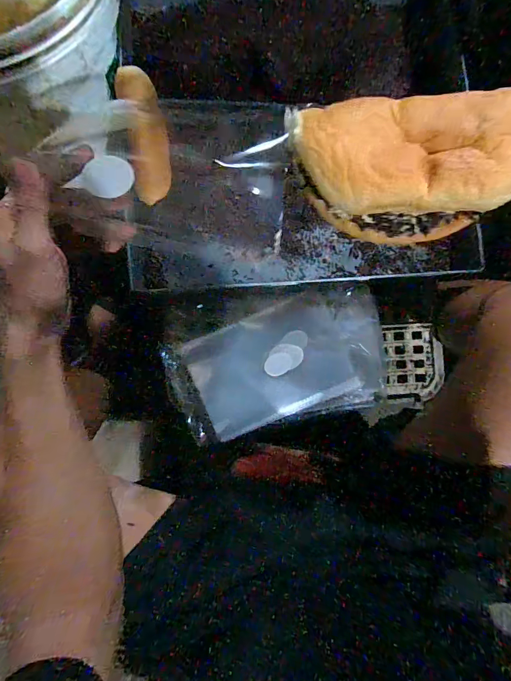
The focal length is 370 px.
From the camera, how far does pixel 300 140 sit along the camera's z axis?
208 mm

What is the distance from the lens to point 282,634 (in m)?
0.382

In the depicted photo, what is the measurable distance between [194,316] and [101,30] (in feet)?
1.175

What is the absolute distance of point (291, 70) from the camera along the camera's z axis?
24.37 inches

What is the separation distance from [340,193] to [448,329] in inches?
15.89

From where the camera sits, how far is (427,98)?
0.210 meters

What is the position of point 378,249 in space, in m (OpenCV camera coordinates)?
(0.181, -0.134, 0.550)

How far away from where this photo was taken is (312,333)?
0.534 m

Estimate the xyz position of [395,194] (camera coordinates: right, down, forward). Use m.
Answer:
(0.076, -0.080, 0.204)

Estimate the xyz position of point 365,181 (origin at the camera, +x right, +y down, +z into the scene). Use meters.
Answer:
(0.059, -0.086, 0.201)

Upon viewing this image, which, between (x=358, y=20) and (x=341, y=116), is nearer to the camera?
(x=341, y=116)

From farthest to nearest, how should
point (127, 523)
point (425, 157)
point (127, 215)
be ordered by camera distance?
1. point (127, 215)
2. point (127, 523)
3. point (425, 157)

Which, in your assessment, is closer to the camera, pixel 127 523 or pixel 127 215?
pixel 127 523

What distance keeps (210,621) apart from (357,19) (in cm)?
81.8

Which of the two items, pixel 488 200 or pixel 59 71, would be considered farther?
pixel 59 71

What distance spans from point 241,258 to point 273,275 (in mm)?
54

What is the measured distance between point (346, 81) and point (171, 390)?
0.569 m

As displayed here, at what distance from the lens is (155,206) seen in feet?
1.660

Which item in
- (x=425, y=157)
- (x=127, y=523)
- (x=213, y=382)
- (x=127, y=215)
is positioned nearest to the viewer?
(x=425, y=157)

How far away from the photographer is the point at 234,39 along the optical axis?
0.590 m

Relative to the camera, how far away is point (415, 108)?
0.209 m

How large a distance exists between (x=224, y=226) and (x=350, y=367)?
0.274m

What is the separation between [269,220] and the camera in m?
0.555
